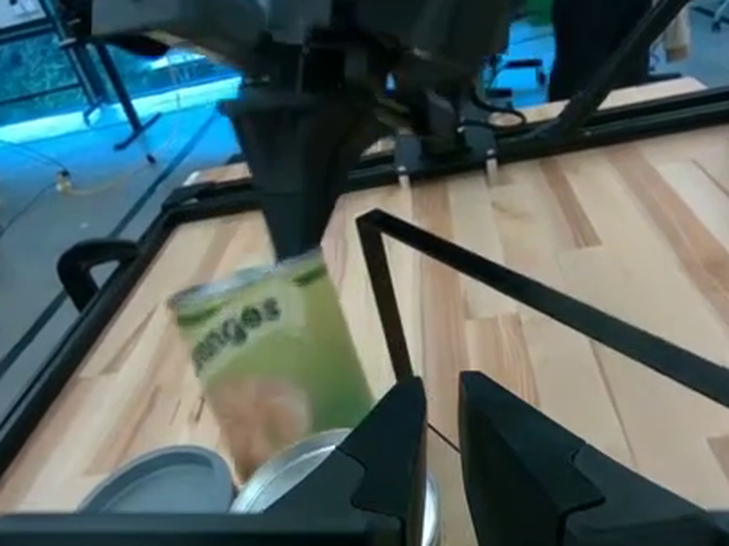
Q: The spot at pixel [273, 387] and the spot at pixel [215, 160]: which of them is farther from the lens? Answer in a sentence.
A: It would be the spot at pixel [215, 160].
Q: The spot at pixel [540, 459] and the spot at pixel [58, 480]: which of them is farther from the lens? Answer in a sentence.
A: It would be the spot at pixel [58, 480].
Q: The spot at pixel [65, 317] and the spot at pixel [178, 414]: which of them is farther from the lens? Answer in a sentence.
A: It would be the spot at pixel [65, 317].
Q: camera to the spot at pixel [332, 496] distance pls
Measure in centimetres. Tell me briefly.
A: Estimated at 6.1 centimetres.
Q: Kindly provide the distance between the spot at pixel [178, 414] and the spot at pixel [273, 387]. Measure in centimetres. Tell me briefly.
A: Around 25.4 centimetres, point to point.
